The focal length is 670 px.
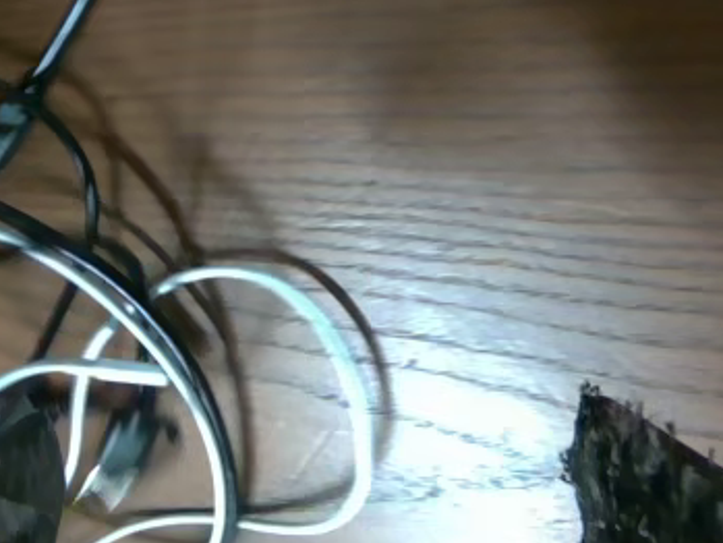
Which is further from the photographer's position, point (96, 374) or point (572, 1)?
point (96, 374)

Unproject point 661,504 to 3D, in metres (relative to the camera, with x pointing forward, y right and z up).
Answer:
(0.077, 0.032, -0.025)

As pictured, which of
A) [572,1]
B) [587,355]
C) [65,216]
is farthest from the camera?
[65,216]

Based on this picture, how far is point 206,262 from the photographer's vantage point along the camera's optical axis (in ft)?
0.577

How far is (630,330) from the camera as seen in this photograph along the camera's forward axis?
150mm

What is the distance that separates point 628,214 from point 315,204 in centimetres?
6.8

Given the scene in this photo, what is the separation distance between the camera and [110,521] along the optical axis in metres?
0.218

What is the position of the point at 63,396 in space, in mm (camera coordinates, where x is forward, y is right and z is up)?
(206, -94, -40)

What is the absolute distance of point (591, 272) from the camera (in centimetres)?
14.8

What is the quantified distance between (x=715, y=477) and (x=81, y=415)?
182 mm

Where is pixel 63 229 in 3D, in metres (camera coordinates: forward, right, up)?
(0.186, -0.086, 0.012)

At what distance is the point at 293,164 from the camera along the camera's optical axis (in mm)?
160

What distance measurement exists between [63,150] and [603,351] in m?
0.146

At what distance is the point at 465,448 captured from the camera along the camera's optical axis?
0.171 metres

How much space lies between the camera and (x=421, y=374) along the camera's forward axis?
0.550 feet

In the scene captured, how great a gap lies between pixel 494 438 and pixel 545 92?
0.082 m

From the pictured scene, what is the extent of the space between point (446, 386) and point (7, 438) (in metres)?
0.107

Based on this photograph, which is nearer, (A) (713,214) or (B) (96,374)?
(A) (713,214)

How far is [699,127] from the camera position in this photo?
0.437 ft

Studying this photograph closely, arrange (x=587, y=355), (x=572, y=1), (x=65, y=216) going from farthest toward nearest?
(x=65, y=216), (x=587, y=355), (x=572, y=1)

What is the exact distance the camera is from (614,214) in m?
0.143

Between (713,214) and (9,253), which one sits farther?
(9,253)

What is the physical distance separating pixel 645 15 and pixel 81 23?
130 mm
